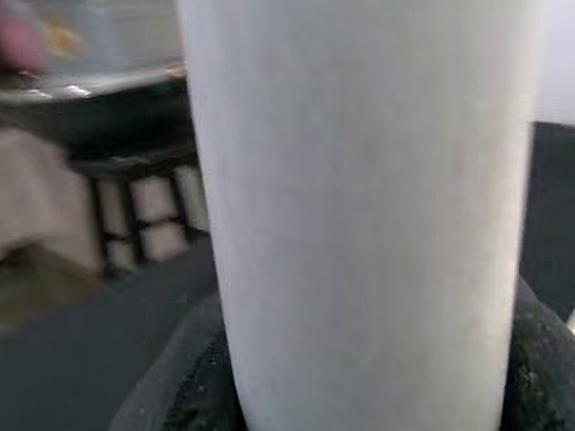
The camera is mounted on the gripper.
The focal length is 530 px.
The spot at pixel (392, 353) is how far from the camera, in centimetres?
5.4 centimetres

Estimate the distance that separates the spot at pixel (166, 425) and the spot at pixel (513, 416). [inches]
1.6 inches

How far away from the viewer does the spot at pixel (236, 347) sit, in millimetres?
63 millimetres

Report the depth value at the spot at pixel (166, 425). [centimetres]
6.0 centimetres

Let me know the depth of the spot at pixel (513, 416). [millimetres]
62 millimetres

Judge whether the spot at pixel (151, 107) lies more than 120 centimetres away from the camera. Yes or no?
No

